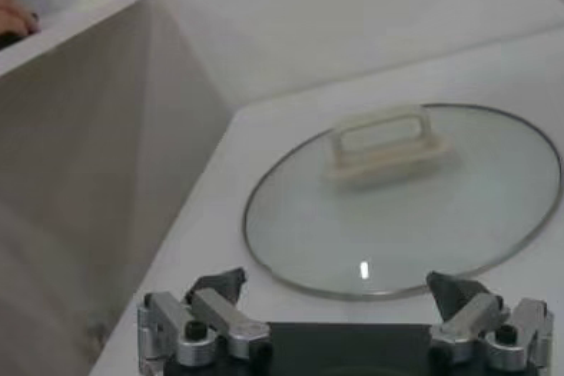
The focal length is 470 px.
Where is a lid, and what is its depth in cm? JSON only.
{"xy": [414, 193], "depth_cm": 39.7}
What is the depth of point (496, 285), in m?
0.30
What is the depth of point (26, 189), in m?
0.83
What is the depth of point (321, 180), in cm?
45.2
